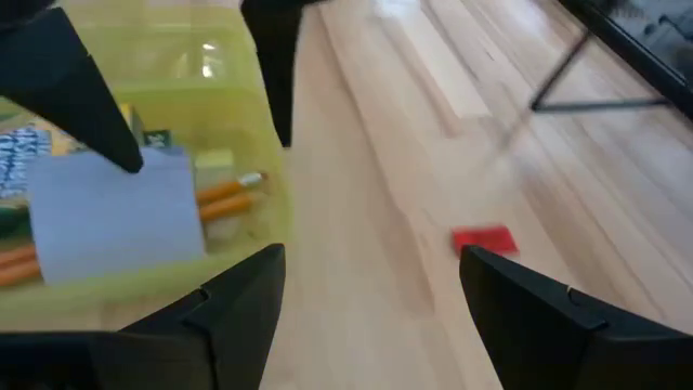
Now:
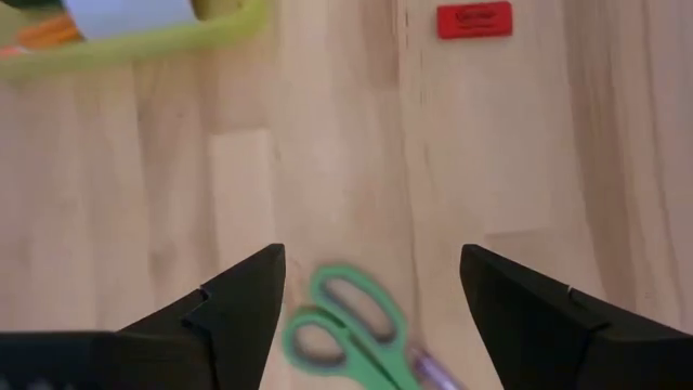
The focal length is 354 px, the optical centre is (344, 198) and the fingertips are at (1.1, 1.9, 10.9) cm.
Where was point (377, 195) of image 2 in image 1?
out of view
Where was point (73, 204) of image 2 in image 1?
out of view
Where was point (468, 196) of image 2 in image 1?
out of view
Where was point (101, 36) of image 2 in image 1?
[66, 281]
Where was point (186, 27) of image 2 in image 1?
[190, 263]
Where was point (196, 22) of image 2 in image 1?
[204, 256]
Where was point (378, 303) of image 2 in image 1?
out of view
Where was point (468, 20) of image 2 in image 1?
[478, 239]
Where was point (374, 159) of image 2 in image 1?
out of view
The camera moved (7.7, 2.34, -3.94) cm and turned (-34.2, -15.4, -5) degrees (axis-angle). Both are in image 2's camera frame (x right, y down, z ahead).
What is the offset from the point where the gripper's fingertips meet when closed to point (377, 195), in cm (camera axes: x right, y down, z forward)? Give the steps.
Match in image 1: out of view, so can't triangulate
Depth by eye ≈ 23.9 cm
Right of the camera = (x − centre x) × depth ÷ focal length = (377 − 344) × 23.9 ÷ 354 = 2.2 cm
Down from the camera = (y − centre y) × depth ÷ focal length = (195 − 198) × 23.9 ÷ 354 = -0.2 cm
From the fingertips = (right, down, depth) − fingertips = (2.2, -0.2, 23.9) − (1.1, 1.9, 10.9) = (1.1, -2.1, 13.0) cm
Between the fingers? no
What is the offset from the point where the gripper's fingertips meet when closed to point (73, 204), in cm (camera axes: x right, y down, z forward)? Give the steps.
Match in image 1: out of view, so can't triangulate
Depth by eye ≈ 25.0 cm
Right of the camera ≈ -19.4 cm
Down from the camera ≈ 0.4 cm
From the fingertips = (right, down, depth) − fingertips = (-19.4, 0.4, 25.0) − (1.1, 1.9, 10.9) = (-20.5, -1.5, 14.1) cm
Between the fingers? no
